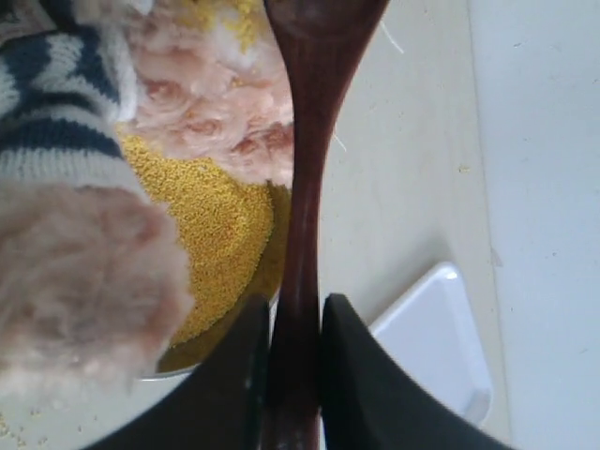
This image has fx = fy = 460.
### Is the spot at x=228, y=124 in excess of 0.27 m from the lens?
No.

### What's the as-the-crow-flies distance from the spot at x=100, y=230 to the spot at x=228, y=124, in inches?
About 2.9 in.

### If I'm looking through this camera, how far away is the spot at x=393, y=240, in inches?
About 16.4 in.

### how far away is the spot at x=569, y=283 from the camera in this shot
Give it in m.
About 0.461 m.

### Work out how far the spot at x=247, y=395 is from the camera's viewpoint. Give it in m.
About 0.073 m.

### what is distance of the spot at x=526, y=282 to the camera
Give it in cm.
About 49.7 cm.

